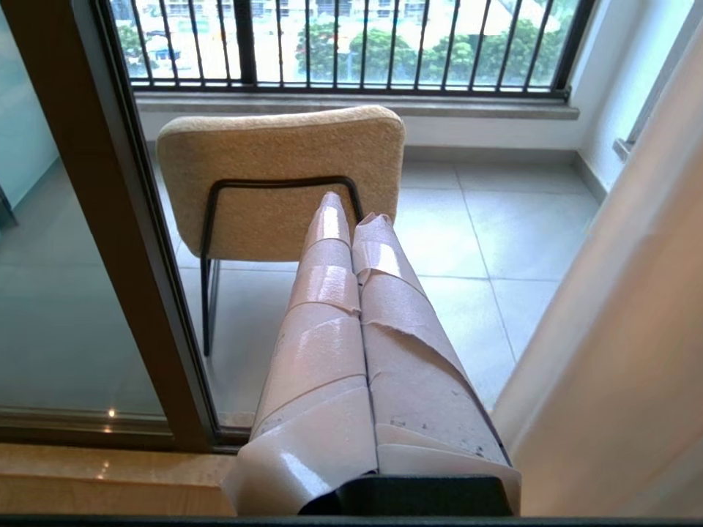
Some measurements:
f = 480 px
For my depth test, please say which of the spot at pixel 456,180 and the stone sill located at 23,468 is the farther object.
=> The spot at pixel 456,180.
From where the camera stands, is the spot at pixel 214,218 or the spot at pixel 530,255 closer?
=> The spot at pixel 214,218.
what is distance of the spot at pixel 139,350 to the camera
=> 960 mm.
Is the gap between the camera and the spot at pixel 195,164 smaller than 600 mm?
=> No.
